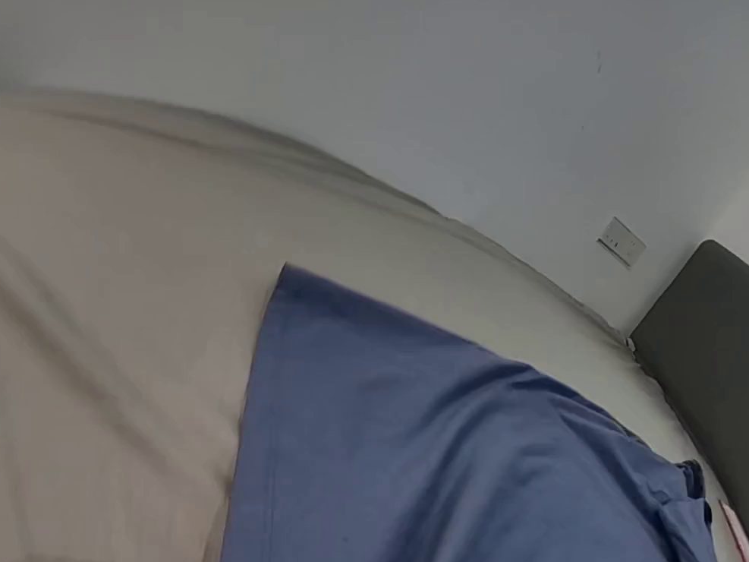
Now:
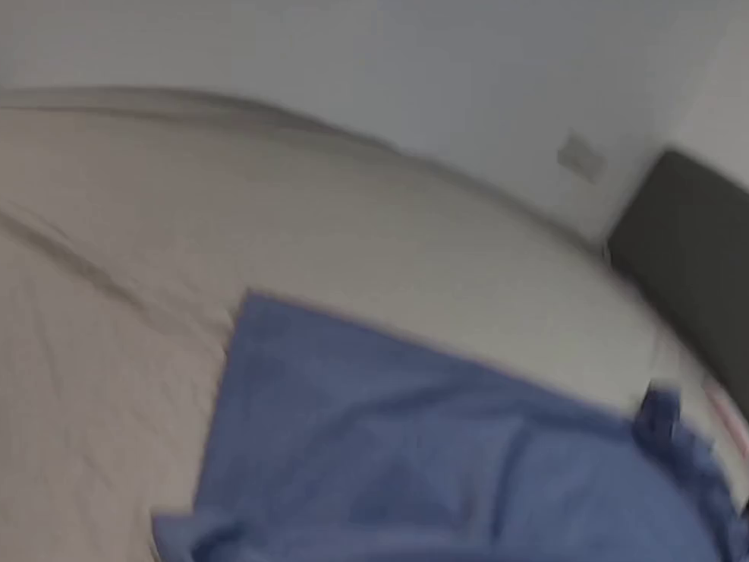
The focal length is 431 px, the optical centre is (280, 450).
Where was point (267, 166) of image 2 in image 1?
[308, 226]
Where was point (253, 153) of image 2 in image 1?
[292, 205]
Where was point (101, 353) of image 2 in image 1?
[88, 558]
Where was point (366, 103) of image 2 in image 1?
[410, 158]
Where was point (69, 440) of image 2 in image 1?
out of view
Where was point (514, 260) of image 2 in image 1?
[560, 368]
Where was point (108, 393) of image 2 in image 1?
out of view
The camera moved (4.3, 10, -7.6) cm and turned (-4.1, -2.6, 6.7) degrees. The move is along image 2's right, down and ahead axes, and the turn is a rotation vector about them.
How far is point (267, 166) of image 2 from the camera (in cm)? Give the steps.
Same point in image 1: (308, 226)
Lens distortion: too large to triangulate
Depth ≈ 56.6 cm
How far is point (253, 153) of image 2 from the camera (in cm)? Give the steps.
Same point in image 1: (292, 205)
Lens distortion: too large to triangulate
Depth ≈ 59.8 cm
